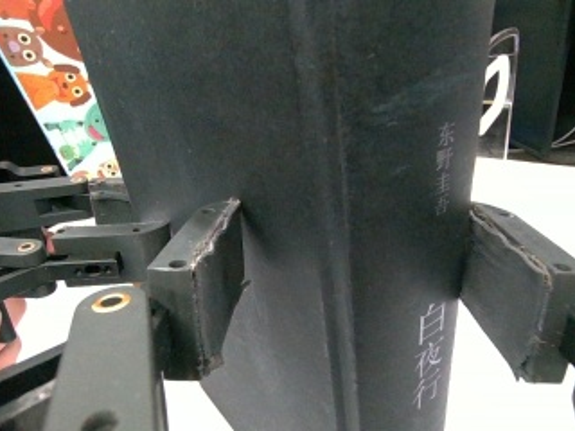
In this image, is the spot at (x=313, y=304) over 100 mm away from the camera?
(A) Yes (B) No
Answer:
B
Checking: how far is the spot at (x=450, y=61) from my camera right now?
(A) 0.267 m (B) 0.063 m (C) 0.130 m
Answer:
B
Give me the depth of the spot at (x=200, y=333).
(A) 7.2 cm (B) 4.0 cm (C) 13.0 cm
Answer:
A
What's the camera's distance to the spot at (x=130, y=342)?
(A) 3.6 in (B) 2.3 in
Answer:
B
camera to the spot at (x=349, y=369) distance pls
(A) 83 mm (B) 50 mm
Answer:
A
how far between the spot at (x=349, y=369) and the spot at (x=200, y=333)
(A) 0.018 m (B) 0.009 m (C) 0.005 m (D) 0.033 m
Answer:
D
